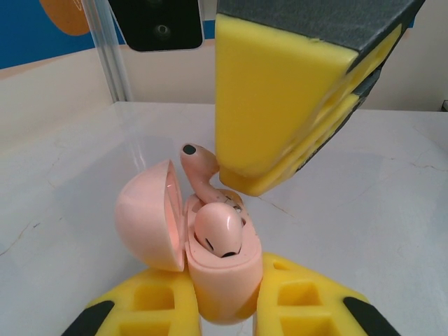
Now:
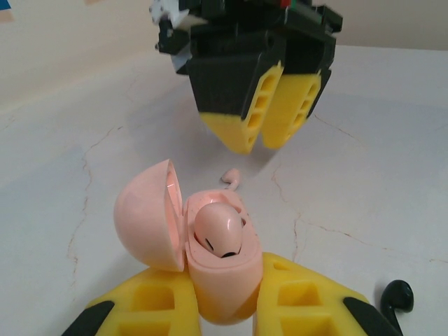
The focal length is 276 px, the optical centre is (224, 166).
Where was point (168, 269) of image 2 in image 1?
on the gripper
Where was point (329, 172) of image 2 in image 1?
hidden
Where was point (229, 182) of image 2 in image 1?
hidden
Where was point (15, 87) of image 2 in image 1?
out of view
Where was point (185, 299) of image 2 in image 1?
on the gripper
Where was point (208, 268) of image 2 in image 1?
moved
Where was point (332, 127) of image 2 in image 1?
[266, 202]
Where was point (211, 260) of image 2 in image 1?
moved
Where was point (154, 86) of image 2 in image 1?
[79, 164]
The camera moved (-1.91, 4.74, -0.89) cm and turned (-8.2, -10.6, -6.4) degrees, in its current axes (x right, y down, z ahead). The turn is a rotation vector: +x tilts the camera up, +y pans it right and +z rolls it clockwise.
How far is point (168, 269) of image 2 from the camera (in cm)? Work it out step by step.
Match in image 1: it moves with the camera, so can't triangulate
Depth by eye ~ 6.9 cm
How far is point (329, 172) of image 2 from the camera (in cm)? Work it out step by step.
Match in image 1: hidden, so can't triangulate
Depth by eye ~ 23.8 cm
